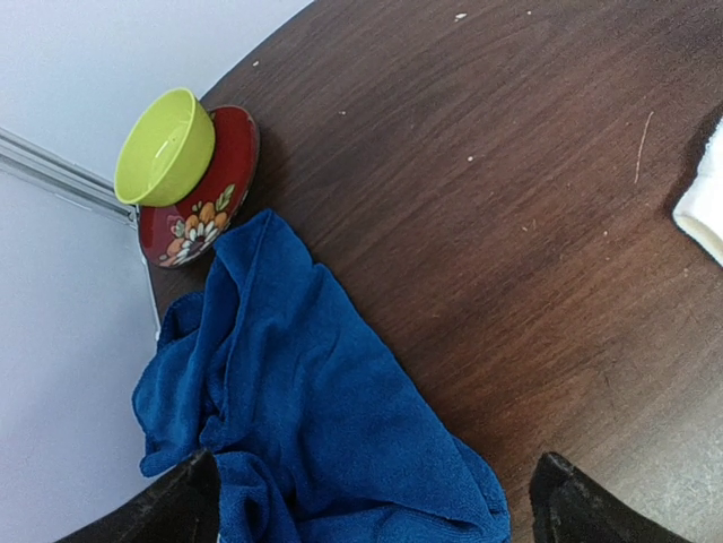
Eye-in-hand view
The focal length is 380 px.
Check whether the distance from the camera to the spot at column 251, row 377 exceeds 10 centimeters. Write 1 for yes and 0 for no.
1
The spot at column 251, row 377 is how far from the spot at column 557, row 156 in centimeters?
Approx. 21.6 centimeters
Is the spot at column 366, row 126 nearer the camera than the spot at column 467, row 420, or is it the reverse?
The spot at column 467, row 420
How far away does the spot at column 290, row 337 sit from the point where this was shot in centimeters?
Approx. 22.1 centimeters
